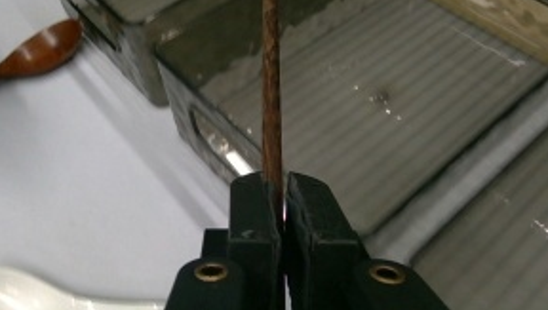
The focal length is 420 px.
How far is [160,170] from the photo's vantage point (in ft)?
0.88

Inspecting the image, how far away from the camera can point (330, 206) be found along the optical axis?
0.09 meters

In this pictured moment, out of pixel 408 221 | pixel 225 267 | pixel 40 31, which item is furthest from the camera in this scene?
pixel 40 31

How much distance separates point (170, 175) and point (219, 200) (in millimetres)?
38

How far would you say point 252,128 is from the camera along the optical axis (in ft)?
0.94

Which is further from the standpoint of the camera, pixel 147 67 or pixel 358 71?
pixel 358 71

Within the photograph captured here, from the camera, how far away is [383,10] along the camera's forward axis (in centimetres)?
35.9

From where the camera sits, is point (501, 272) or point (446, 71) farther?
point (446, 71)

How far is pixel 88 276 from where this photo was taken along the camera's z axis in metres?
0.23

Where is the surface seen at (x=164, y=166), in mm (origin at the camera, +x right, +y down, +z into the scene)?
(-73, 8, 270)

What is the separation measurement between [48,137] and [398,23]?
0.28m

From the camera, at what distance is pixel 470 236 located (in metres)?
0.24

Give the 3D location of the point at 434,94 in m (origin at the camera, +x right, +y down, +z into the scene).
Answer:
(0.113, -0.043, 0.307)

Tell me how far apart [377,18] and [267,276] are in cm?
32.1

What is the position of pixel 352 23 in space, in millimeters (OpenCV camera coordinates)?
(63, -107, 350)

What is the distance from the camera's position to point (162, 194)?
258 millimetres

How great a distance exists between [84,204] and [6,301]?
7.1 centimetres

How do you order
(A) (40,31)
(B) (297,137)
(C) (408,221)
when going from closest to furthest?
(C) (408,221) → (B) (297,137) → (A) (40,31)

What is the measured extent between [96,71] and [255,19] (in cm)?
13.7

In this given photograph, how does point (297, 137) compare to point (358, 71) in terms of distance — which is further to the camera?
point (358, 71)

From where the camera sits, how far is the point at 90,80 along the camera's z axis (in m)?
0.31

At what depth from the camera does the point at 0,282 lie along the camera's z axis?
0.21 m

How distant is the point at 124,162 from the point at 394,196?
17.6 centimetres
